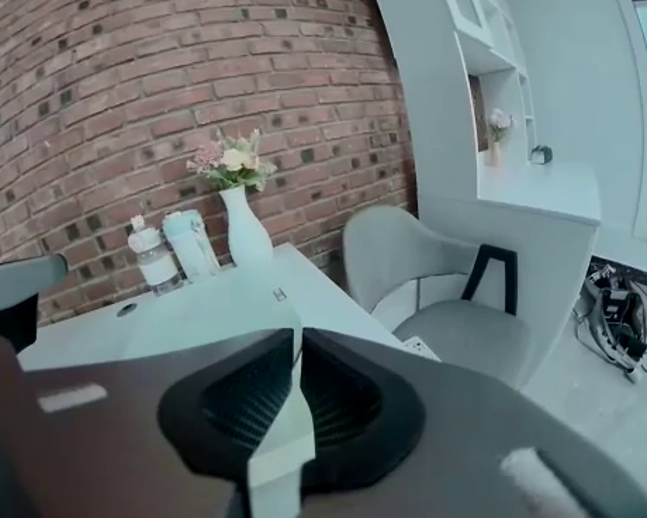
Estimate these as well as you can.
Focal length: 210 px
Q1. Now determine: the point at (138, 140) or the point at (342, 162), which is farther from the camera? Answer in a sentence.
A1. I think the point at (342, 162).

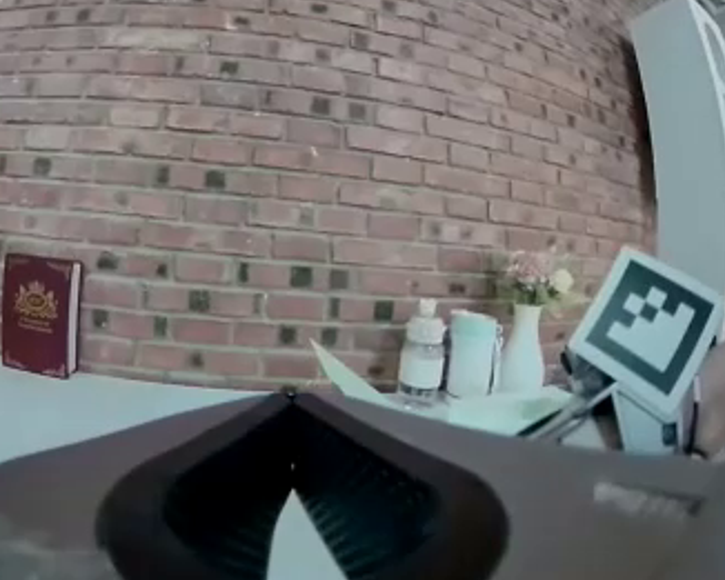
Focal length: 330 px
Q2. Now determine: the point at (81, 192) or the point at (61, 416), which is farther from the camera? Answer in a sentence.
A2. I think the point at (81, 192).

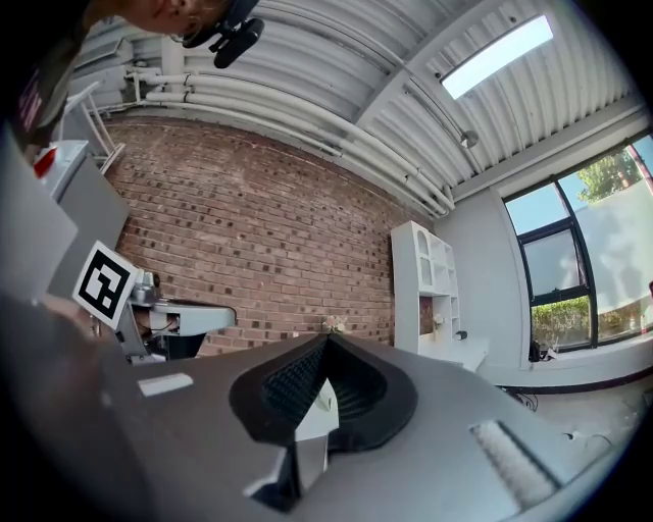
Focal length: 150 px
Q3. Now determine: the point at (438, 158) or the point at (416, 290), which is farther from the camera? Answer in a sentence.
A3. I think the point at (438, 158).

